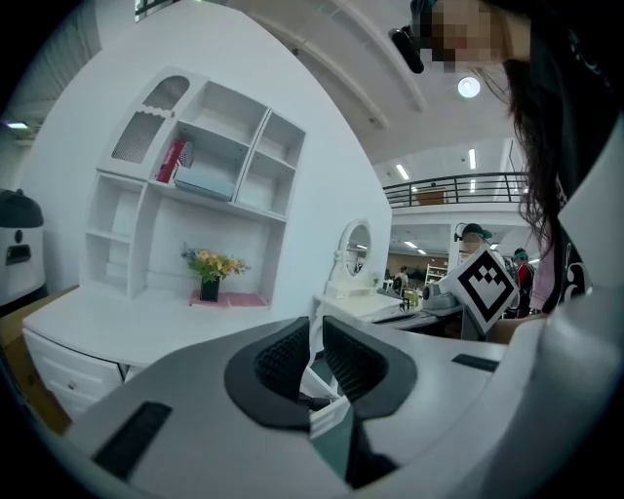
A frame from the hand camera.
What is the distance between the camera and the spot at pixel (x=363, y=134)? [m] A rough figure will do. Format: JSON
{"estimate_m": 4.61}
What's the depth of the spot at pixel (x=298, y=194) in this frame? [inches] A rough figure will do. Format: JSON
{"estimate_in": 44}
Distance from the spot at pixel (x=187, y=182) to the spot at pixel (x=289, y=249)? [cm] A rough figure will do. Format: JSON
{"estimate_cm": 77}
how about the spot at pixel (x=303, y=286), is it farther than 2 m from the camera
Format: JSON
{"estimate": false}
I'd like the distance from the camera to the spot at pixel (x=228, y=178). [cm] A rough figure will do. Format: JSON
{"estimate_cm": 78}
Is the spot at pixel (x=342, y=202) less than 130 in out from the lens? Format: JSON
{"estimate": true}
